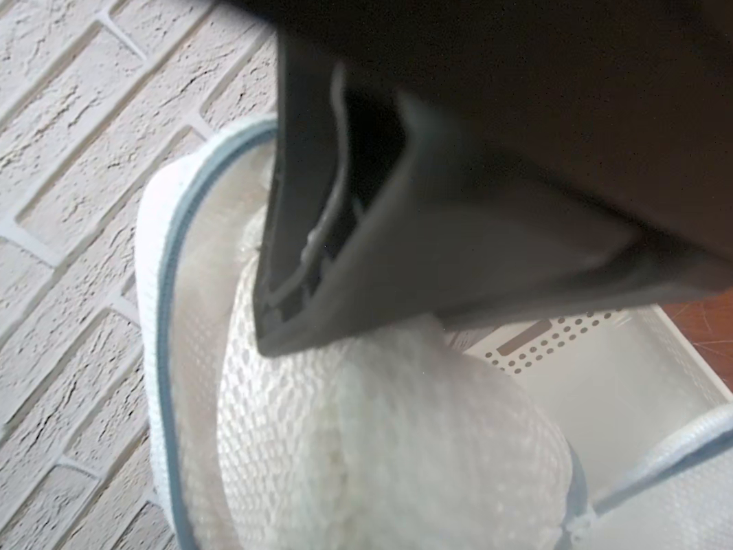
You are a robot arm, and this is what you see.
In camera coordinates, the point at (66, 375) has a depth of 45.8 cm.
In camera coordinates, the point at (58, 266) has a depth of 44.4 cm.
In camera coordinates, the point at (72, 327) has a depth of 45.5 cm.
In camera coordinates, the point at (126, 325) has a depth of 47.5 cm.
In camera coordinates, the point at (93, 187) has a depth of 44.9 cm.
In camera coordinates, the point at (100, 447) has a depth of 48.2 cm.
